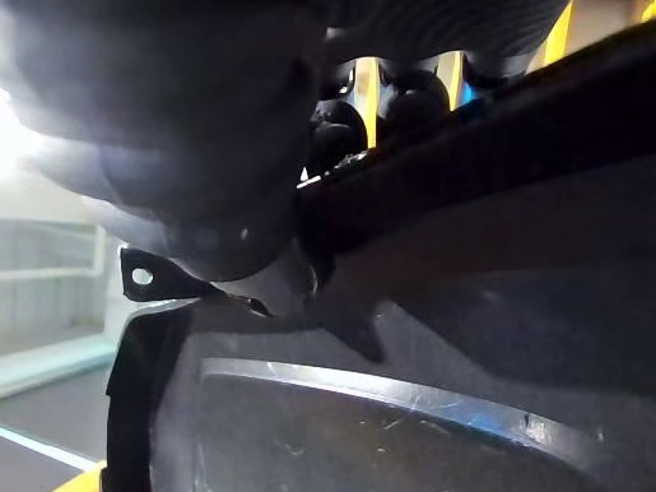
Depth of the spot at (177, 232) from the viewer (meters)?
Close to 0.065 m.

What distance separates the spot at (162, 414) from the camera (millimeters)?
That's 179 mm.

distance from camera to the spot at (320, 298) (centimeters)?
Around 12.0 cm.

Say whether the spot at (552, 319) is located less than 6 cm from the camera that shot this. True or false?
False.

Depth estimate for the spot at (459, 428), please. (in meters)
I'd say 0.100 m.

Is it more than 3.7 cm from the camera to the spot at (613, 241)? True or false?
True.

